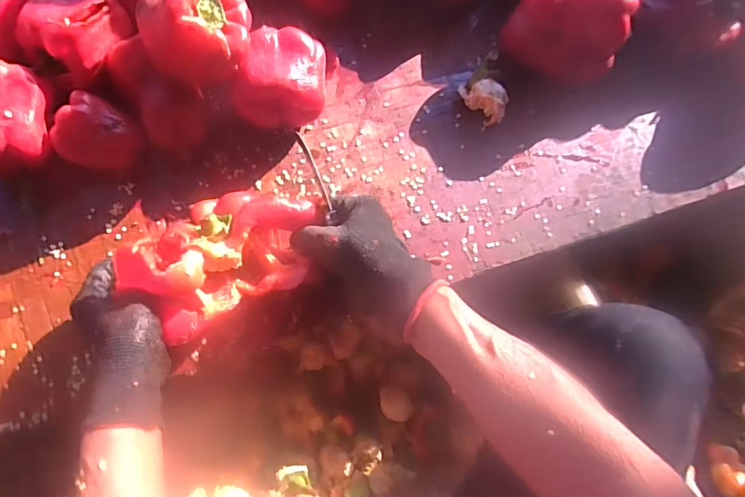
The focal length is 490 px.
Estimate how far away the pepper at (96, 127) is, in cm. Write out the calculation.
Opposite edges: (53, 117), (141, 153)
Actual size ≈ 8.8 cm
Size in the image = sqrt((141 - 53)^2 + (153 - 117)^2) = 95 px
Depth = focal length * actual size / size in the image = 490 * 8.8 / 95 = 45.4 cm
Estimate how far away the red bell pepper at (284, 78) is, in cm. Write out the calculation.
Opposite edges: (278, 28), (278, 129)
Actual size ≈ 9.7 cm
Size in the image = 129 - 28 = 101 px
Depth = focal length * actual size / size in the image = 490 * 9.7 / 101 = 47.1 cm
